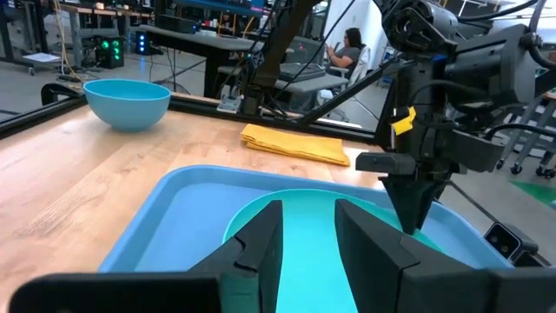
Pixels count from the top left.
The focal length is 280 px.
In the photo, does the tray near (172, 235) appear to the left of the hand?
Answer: Yes.
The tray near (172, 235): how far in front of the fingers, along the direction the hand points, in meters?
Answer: 0.172 m.
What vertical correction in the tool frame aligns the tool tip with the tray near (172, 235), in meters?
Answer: Down: 0.133 m.
